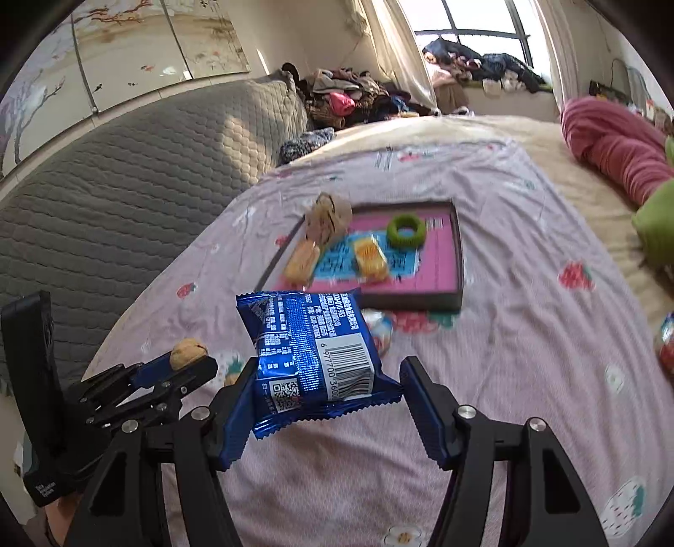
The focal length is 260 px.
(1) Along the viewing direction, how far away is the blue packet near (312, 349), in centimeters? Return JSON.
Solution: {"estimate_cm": 10.6}
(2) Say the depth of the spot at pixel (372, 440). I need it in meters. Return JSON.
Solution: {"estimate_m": 0.203}
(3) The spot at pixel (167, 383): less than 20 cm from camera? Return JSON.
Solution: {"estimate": true}
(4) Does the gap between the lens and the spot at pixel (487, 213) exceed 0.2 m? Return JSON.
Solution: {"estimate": true}
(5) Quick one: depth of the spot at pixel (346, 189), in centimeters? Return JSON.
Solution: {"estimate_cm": 60.9}
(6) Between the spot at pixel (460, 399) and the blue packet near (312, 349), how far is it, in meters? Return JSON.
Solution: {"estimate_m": 0.175}
